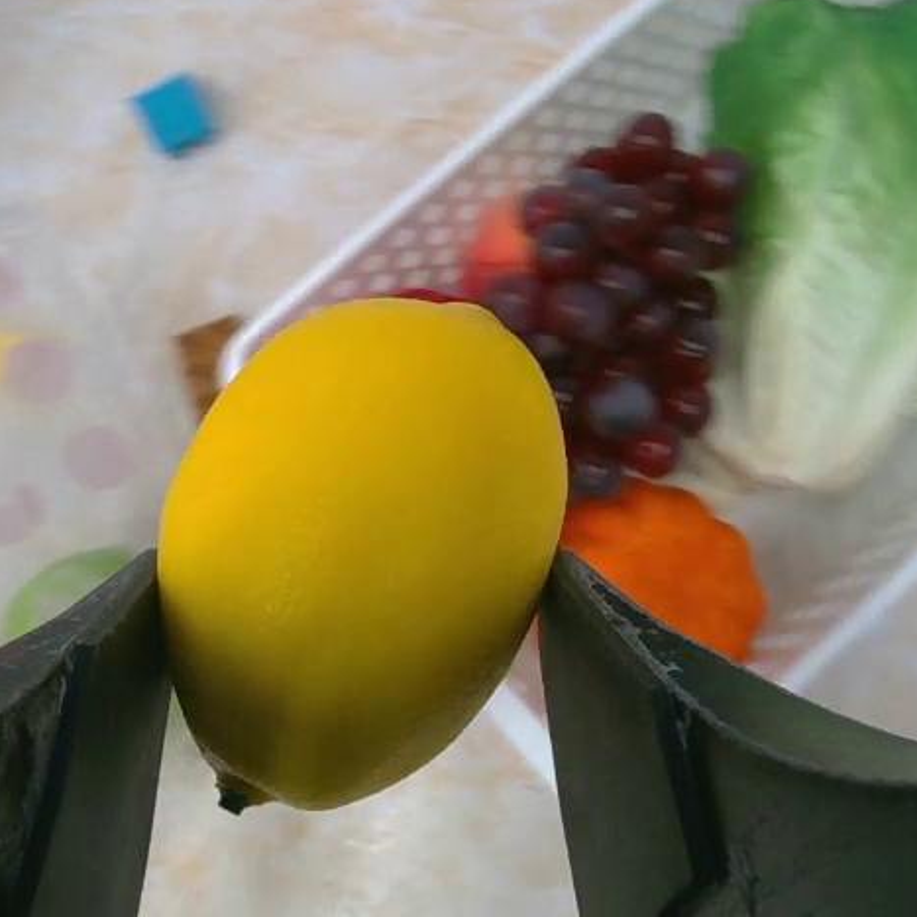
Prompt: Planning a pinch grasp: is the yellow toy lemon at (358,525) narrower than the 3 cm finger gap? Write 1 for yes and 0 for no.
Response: 0

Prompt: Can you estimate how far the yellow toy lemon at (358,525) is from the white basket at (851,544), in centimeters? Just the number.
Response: 29.2

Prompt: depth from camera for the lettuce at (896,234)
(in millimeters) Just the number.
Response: 272

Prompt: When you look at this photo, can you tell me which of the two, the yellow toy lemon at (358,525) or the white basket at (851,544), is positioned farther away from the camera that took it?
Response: white basket

